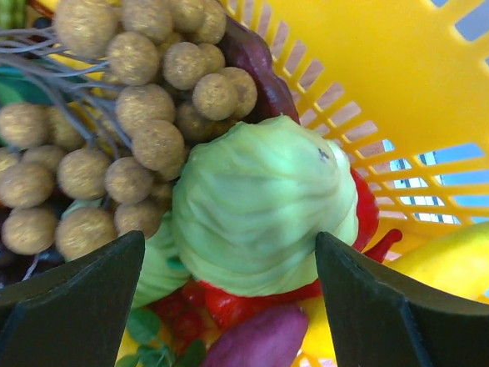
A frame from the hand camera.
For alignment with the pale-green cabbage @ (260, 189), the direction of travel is right.
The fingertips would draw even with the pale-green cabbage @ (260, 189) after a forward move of 0.3in.
